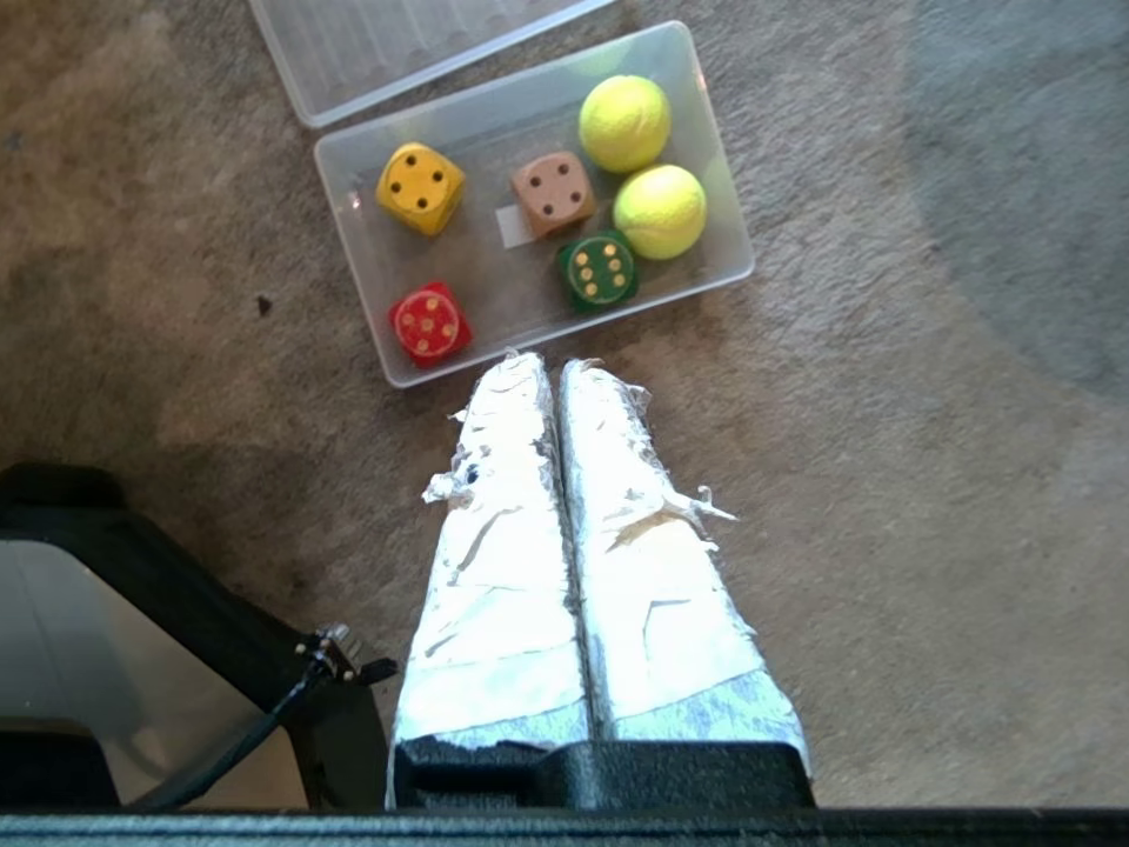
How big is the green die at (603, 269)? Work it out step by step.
True span ≈ 5.2 cm
Edge pixels: (565, 285), (633, 257)
Span in pixels = √((633 - 565)² + (285 - 257)²) = 74 px
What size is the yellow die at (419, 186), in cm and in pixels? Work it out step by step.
True span ≈ 5.7 cm
Edge pixels: (386, 167), (455, 208)
Span in pixels = √((455 - 386)² + (208 - 167)²) = 80 px
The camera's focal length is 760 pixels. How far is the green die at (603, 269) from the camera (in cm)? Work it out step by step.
Depth = focal length × true span / span in pixels = 760 × 5.2 / 74 = 53.4 cm
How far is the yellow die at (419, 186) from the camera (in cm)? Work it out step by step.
Depth = focal length × true span / span in pixels = 760 × 5.7 / 80 = 54.1 cm
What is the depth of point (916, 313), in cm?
60.1
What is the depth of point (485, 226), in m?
0.591
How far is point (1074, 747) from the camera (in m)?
0.642
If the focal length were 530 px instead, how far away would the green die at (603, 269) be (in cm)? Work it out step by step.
Depth = focal length × true span / span in pixels = 530 × 5.2 / 74 = 37.2 cm
